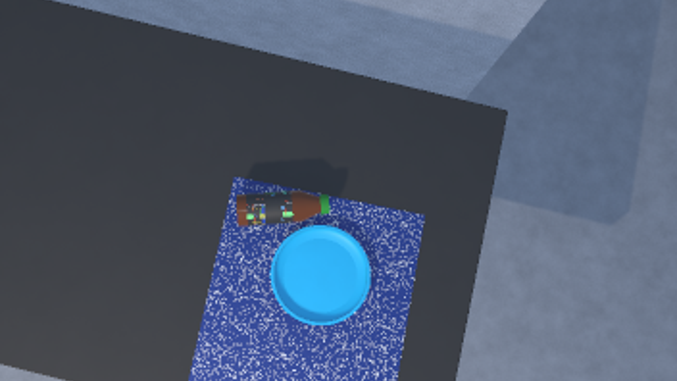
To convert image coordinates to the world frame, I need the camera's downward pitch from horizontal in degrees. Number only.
77
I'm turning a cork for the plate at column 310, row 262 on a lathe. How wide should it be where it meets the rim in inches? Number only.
5.7
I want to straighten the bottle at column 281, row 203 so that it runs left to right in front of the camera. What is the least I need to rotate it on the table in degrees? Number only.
5
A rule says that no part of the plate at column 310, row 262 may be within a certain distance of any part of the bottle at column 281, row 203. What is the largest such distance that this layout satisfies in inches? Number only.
0.4
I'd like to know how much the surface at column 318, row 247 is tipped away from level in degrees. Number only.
2
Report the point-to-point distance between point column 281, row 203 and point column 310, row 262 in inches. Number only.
4.2
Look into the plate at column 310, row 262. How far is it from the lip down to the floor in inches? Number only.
0.4
